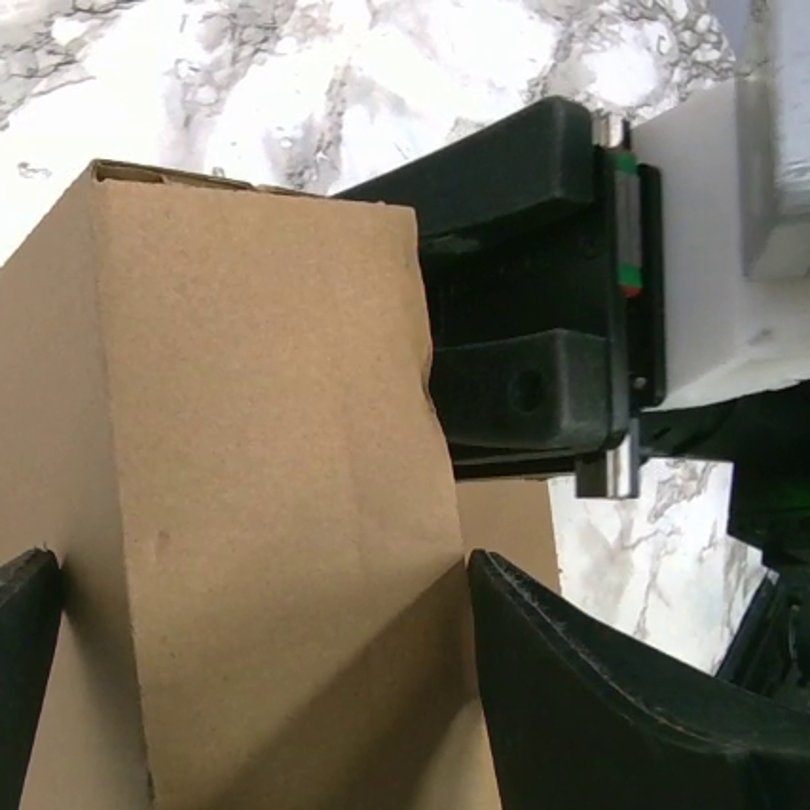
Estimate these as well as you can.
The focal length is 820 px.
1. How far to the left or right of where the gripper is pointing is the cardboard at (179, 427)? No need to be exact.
Roughly 1 cm to the left.
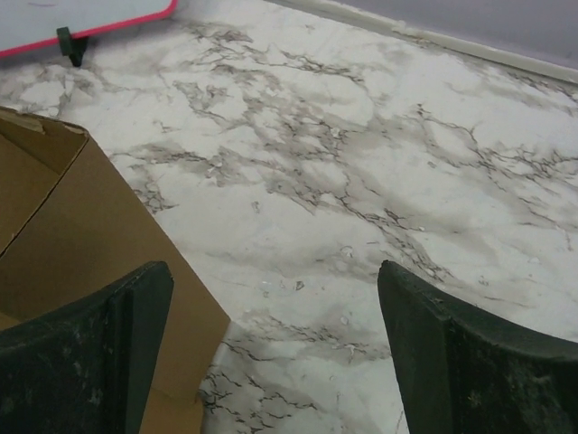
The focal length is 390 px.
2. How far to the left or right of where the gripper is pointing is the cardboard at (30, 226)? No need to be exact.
Roughly 7 cm to the left.
